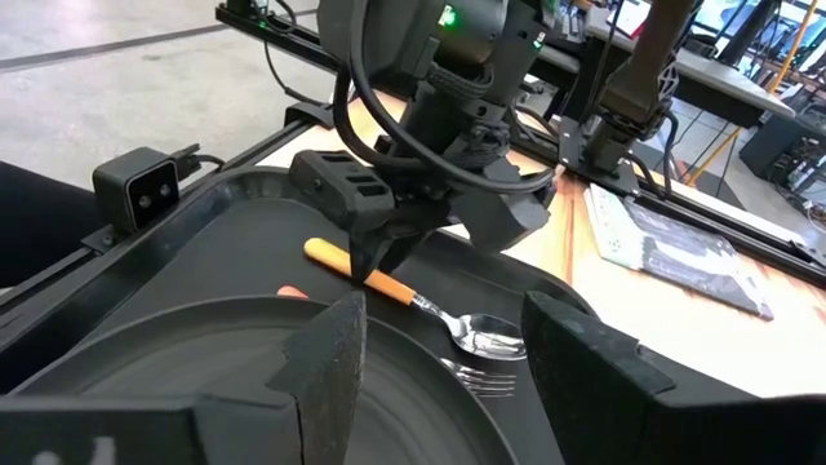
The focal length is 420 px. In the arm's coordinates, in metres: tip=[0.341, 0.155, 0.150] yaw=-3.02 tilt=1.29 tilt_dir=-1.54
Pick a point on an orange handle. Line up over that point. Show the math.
Orange handle: pixel (319, 249)
Spot straight below the gripper: below the picture
Gap right in the picture ~ -0.038 m
Gap up in the picture ~ 0.182 m
Picture right, in the arm's axes = (cos(yaw), sin(yaw)) = (cos(-3.02), sin(-3.02)) = (-0.993, -0.121)
Picture up, in the arm's axes = (-sin(yaw), cos(yaw)) = (0.121, -0.993)
Move = gap right * picture right + gap up * picture up = -0.038 * (-0.993, -0.121) + 0.182 * (0.121, -0.993) = (0.060, -0.176) m
Goal = tip + move = (0.341, 0.155) + (0.060, -0.176) = (0.401, -0.021) m
Length of the move = sqrt(0.060**2 + (-0.176)**2) = 0.186 m
Already lined up (within 0.02 m)? 0.186 >= 0.02, so no
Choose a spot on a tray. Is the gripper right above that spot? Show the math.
Tray: pixel (220, 252)
Spot straight below the gripper: below the picture
Gap right in the picture ~ -0.109 m
Gap up in the picture ~ 0.164 m
Picture right, in the arm's axes = (cos(yaw), sin(yaw)) = (cos(-3.02), sin(-3.02)) = (-0.993, -0.121)
Picture up, in the arm's axes = (-sin(yaw), cos(yaw)) = (0.121, -0.993)
Move = gap right * picture right + gap up * picture up = -0.109 * (-0.993, -0.121) + 0.164 * (0.121, -0.993) = (0.128, -0.150) m
Goal = tip + move = (0.341, 0.155) + (0.128, -0.150) = (0.469, 0.005) m
Length of the move = sqrt(0.128**2 + (-0.150)**2) = 0.197 m
Lined up (within 0.02 m)? 0.197 >= 0.02, so no
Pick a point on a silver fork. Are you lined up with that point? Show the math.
Silver fork: pixel (488, 385)
Spot straight below the gripper: below the picture
Gap right in the picture ~ 0.098 m
Gap up in the picture ~ 0.093 m
Picture right, in the arm's axes = (cos(yaw), sin(yaw)) = (cos(-3.02), sin(-3.02)) = (-0.993, -0.121)
Picture up, in the arm's axes = (-sin(yaw), cos(yaw)) = (0.121, -0.993)
Move = gap right * picture right + gap up * picture up = 0.098 * (-0.993, -0.121) + 0.093 * (0.121, -0.993) = (-0.086, -0.104) m
Goal = tip + move = (0.341, 0.155) + (-0.086, -0.104) = (0.255, 0.051) m
Length of the move = sqrt((-0.086)**2 + (-0.104)**2) = 0.135 m
Lined up (within 0.02 m)? 0.135 >= 0.02, so no
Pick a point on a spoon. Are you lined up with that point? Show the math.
Spoon: pixel (485, 335)
Spot straight below the gripper: below the picture
Gap right in the picture ~ 0.100 m
Gap up in the picture ~ 0.134 m
Picture right, in the arm's axes = (cos(yaw), sin(yaw)) = (cos(-3.02), sin(-3.02)) = (-0.993, -0.121)
Picture up, in the arm's axes = (-sin(yaw), cos(yaw)) = (0.121, -0.993)
Move = gap right * picture right + gap up * picture up = 0.100 * (-0.993, -0.121) + 0.134 * (0.121, -0.993) = (-0.083, -0.145) m
Goal = tip + move = (0.341, 0.155) + (-0.083, -0.145) = (0.258, 0.010) m
Length of the move = sqrt((-0.083)**2 + (-0.145)**2) = 0.167 m
Lined up (within 0.02 m)? 0.167 >= 0.02, so no
